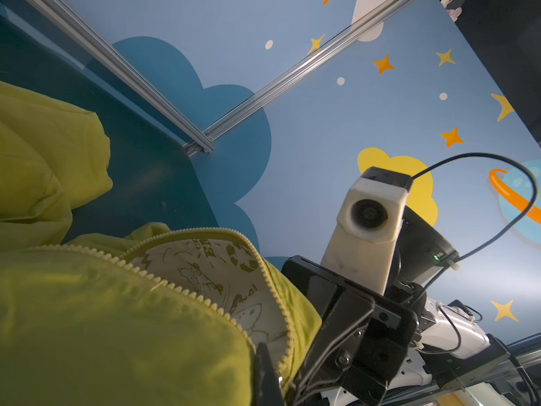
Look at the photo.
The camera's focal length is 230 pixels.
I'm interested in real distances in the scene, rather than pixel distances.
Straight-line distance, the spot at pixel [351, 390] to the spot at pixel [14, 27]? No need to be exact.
626 mm.
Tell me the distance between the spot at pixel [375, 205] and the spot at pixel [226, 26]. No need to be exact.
573 mm.
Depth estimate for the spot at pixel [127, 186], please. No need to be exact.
411 mm.
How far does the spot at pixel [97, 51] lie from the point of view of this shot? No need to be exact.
390 mm.
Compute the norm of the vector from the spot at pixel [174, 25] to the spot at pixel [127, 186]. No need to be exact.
327 mm.
